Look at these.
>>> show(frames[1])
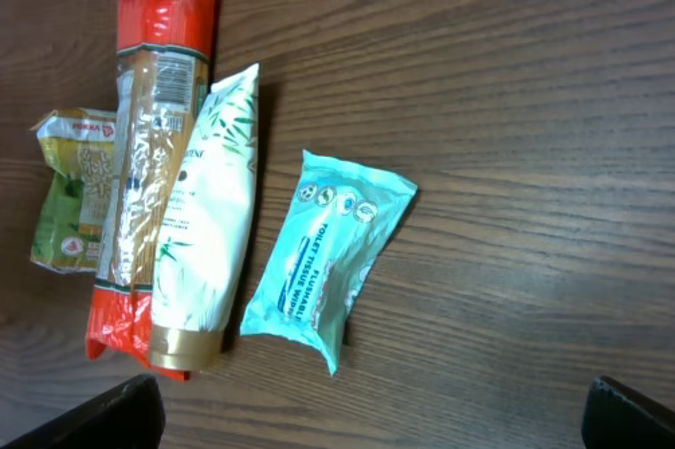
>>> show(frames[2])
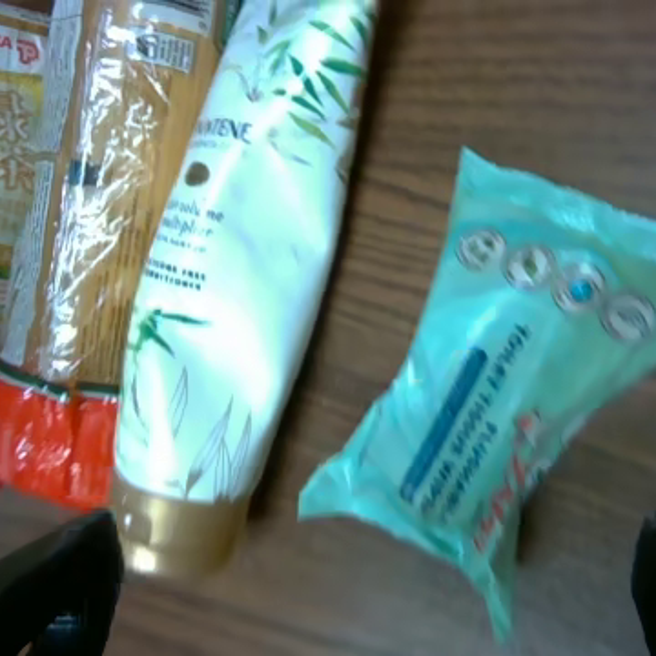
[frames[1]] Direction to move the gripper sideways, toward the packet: left.
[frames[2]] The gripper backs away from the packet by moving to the left.
